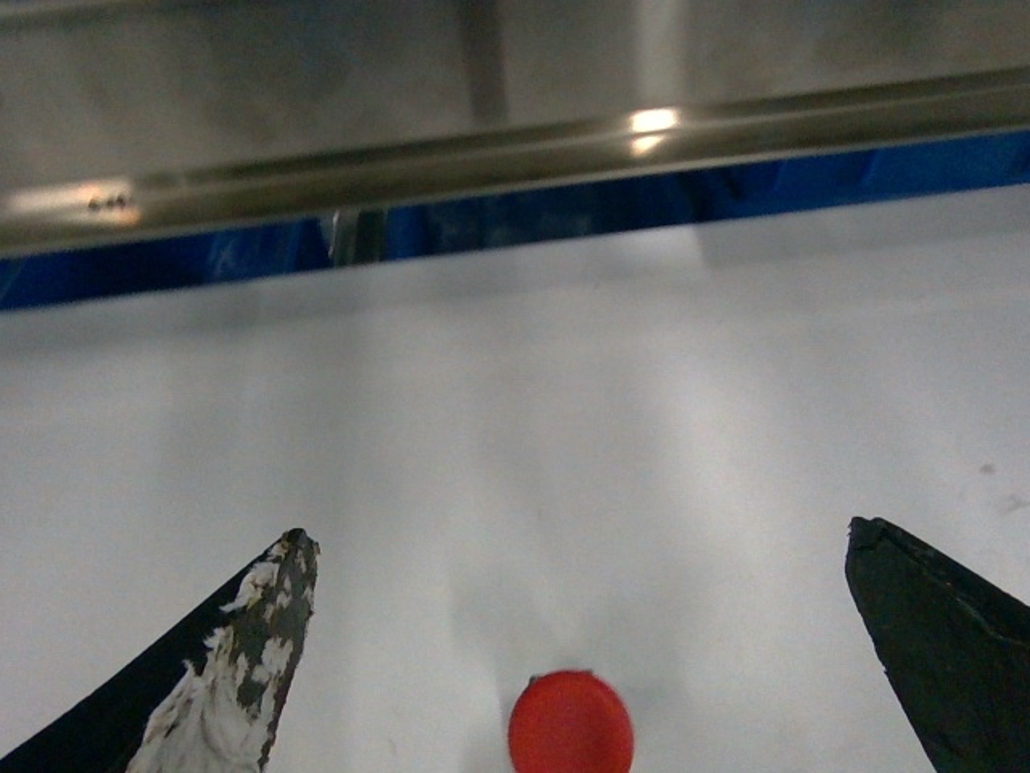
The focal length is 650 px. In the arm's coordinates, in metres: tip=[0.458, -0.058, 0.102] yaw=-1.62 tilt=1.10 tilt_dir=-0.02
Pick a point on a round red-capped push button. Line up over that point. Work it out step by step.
Round red-capped push button: at (568, 727)
Going straight down, the gripper lands at: (585, 675)
Offset right in the picture ≈ -0.006 m
Offset up in the picture ≈ -0.014 m
Picture right, in the arm's axes = (cos(yaw), sin(yaw)) = (cos(-1.62), sin(-1.62)) = (-0.049, -0.999)
Picture up, in the arm's axes = (-sin(yaw), cos(yaw)) = (0.999, -0.049)
Move = offset right * picture right + offset up * picture up = -0.006 * (-0.049, -0.999) + (-0.014) * (0.999, -0.049) = (-0.014, 0.007) m
Target = tip + move = (0.458, -0.058) + (-0.014, 0.007) = (0.444, -0.051) m
Length of the move = sqrt((-0.014)^2 + 0.007^2) = 0.016 m
Already lined up (within 0.02 m)? 0.016 < 0.02, so yes
